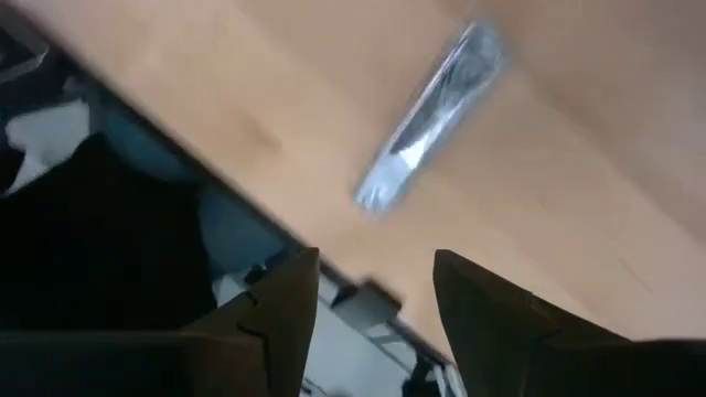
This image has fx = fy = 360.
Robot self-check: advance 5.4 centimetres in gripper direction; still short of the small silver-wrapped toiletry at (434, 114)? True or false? False.
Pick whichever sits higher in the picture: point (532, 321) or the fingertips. In the picture, the fingertips appear higher than point (532, 321).
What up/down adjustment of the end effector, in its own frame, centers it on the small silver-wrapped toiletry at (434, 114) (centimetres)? Just 4.1 centimetres up.
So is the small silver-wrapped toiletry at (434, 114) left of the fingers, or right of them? I'd say right.
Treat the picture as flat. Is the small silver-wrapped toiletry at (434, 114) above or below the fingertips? In the picture, the small silver-wrapped toiletry at (434, 114) is above the fingertips.
